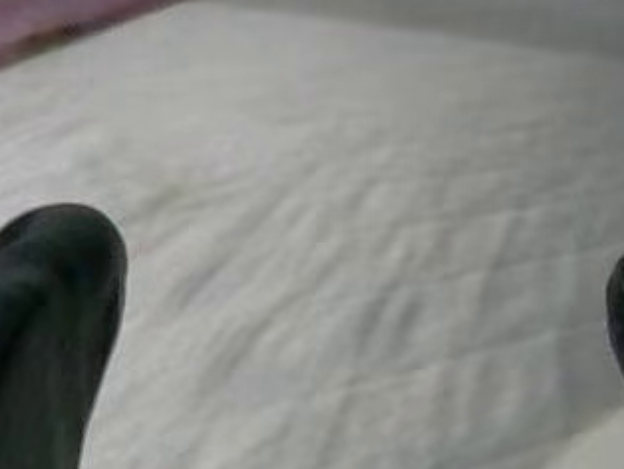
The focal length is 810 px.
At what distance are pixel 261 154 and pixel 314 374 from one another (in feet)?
1.234

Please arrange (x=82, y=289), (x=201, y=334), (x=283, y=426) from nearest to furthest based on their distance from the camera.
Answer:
1. (x=82, y=289)
2. (x=283, y=426)
3. (x=201, y=334)

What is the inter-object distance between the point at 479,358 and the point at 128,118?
21.76 inches

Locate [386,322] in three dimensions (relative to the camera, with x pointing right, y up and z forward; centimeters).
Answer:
(5.7, -6.8, 62.5)

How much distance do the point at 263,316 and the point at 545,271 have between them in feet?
0.853

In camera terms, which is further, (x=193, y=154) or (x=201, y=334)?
(x=193, y=154)

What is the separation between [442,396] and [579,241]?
28.3 centimetres

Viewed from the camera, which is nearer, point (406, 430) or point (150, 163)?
point (406, 430)

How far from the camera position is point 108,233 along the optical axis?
99 mm

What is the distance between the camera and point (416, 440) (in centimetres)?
51.6

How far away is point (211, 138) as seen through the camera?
0.920 m

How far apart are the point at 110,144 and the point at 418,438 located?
20.68 inches

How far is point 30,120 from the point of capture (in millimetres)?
941

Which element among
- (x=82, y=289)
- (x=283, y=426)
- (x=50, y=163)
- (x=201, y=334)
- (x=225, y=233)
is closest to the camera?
(x=82, y=289)

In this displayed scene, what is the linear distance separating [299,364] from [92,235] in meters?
0.489

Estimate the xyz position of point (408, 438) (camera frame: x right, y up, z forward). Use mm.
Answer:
(61, -130, 518)

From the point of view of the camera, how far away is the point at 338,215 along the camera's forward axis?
77.3 cm

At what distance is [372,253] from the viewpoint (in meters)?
0.717

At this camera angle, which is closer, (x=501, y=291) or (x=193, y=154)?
(x=501, y=291)

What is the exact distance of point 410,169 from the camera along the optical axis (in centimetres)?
87.3

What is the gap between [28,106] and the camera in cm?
97.8

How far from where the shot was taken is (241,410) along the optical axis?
53.0cm

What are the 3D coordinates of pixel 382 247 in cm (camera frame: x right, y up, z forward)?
(6.3, -1.1, 72.5)
